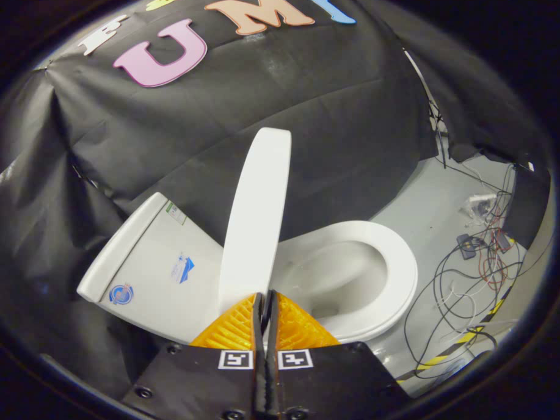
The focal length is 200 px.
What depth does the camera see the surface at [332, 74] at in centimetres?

52.2

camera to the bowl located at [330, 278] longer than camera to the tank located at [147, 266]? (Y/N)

Y

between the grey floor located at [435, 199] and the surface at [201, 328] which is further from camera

grey floor located at [435, 199]

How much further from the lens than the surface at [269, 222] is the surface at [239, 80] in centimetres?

35.6

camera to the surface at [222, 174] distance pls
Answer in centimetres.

63.5

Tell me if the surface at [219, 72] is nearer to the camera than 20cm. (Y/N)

N

